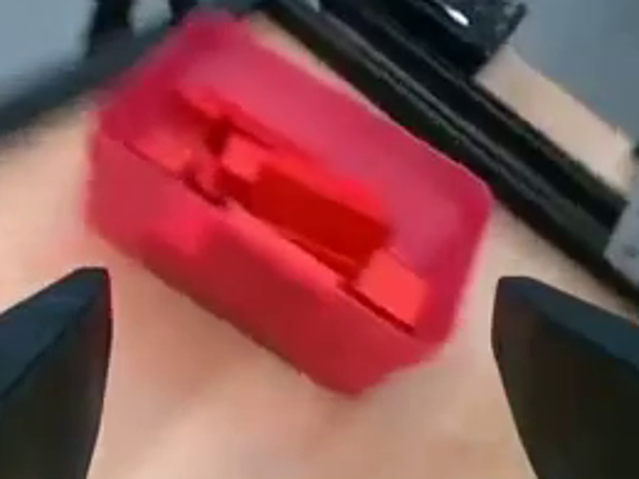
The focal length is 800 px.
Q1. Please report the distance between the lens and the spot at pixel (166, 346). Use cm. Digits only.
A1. 36.6

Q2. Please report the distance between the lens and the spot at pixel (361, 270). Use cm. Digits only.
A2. 36.4

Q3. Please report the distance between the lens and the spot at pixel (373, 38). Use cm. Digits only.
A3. 57.8

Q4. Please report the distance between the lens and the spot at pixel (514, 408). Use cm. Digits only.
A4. 10.5

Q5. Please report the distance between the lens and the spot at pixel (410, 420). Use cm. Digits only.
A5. 40.3

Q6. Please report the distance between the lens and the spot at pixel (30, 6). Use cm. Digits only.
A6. 162.9

